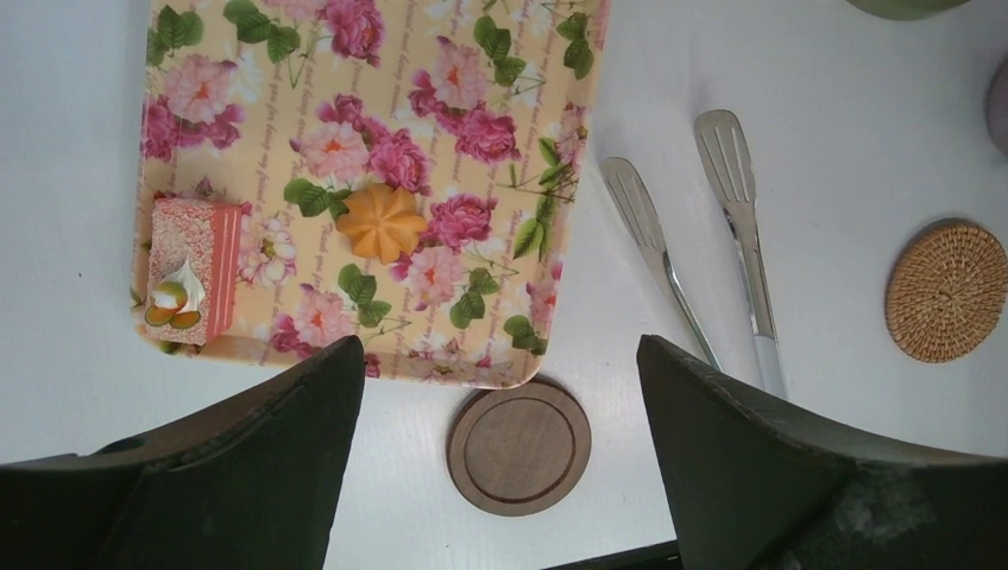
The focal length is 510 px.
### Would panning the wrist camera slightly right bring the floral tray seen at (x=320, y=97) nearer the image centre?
no

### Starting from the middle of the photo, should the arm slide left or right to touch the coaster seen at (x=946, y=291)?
right

